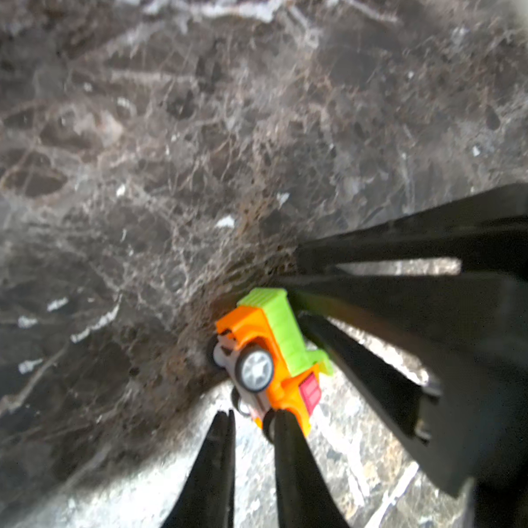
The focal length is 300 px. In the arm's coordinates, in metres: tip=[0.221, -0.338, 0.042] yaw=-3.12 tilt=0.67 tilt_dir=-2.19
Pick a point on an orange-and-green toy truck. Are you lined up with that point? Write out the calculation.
Orange-and-green toy truck: pixel (266, 348)
Going straight down, the gripper lands at: (248, 417)
Gap right in the picture ≈ 0.005 m
Gap up in the picture ≈ 0.022 m
Picture right, in the arm's axes = (cos(yaw), sin(yaw)) = (cos(-3.12), sin(-3.12)) = (-1.000, -0.022)
Picture up, in the arm's axes = (-sin(yaw), cos(yaw)) = (0.022, -1.000)
Move = gap right × picture right + gap up × picture up = 0.005 × (-1.000, -0.022) + 0.022 × (0.022, -1.000) = (-0.005, -0.022) m
Goal = tip + move = (0.221, -0.338) + (-0.005, -0.022) = (0.216, -0.360) m
Length of the move = √((-0.005)² + (-0.022)²) = 0.023 m
Lined up (within 0.02 m)? 0.023 ≥ 0.02, so no
